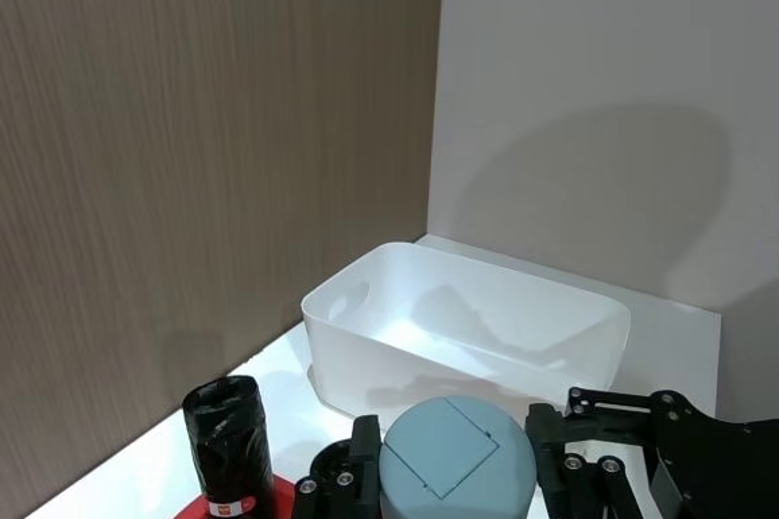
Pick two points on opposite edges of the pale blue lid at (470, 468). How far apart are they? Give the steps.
True size ≈ 4.9 cm
Edge pixels: (380, 475), (536, 463)
Size in the image = sqrt((536 - 380)^2 + (475 - 463)^2) = 156 px
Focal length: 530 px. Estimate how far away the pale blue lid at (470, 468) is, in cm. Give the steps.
Distance from the camera = focal length * true size / size in the image = 530 * 4.9 / 156 = 16.6 cm
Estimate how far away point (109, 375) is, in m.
0.457
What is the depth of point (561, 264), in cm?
84.4
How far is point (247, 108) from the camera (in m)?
0.522
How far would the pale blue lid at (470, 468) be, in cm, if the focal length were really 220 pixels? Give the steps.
Distance from the camera = focal length * true size / size in the image = 220 * 4.9 / 156 = 6.9 cm
